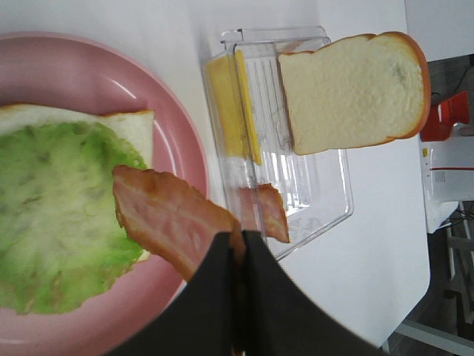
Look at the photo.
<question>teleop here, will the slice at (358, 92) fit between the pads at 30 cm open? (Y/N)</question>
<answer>Y</answer>
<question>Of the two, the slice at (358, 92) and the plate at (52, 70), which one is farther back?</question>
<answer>the slice</answer>
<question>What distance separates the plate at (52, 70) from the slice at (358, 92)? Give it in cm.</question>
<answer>25.2 cm</answer>
